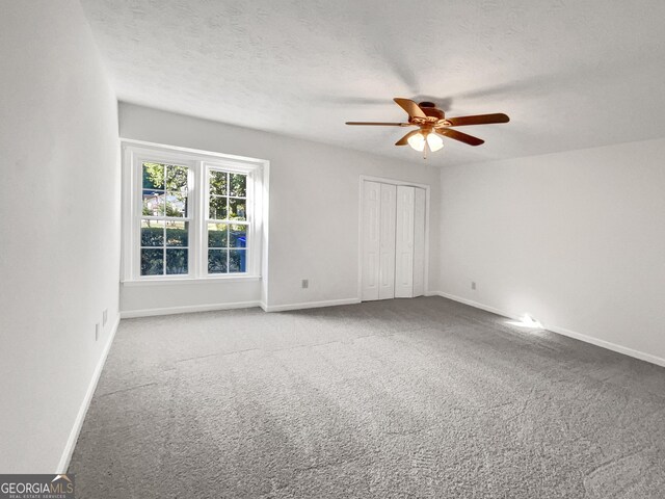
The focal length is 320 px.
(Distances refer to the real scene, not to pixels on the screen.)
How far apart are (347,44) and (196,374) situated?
2704mm

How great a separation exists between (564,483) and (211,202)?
14.5 feet

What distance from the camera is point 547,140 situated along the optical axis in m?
3.69

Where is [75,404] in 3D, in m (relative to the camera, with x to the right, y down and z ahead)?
(-1.47, 0.89, 1.82)

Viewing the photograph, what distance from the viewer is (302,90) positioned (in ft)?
9.36

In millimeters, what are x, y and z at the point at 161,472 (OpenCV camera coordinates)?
(-843, 1100, 1566)

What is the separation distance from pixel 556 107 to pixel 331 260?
3241 millimetres

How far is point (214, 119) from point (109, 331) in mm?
2602

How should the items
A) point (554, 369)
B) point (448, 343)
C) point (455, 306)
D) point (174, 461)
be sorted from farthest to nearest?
1. point (455, 306)
2. point (448, 343)
3. point (554, 369)
4. point (174, 461)

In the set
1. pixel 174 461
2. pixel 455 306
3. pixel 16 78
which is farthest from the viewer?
pixel 455 306

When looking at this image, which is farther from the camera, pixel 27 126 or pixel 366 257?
pixel 366 257

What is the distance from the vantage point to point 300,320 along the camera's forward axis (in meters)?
4.13

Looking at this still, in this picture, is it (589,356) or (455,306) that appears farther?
(455,306)

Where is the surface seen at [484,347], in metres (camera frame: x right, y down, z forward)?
(1.62, 1.05, 3.38)

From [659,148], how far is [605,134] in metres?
0.54

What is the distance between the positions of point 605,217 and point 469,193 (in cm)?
199

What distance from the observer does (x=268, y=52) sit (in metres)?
2.25

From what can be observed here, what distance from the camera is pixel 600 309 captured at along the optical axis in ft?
12.2

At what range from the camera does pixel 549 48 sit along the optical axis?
1964 mm

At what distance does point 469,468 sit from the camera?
1649mm

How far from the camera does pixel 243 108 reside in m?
3.40

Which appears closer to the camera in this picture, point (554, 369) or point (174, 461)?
point (174, 461)

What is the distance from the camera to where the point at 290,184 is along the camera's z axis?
14.9 feet
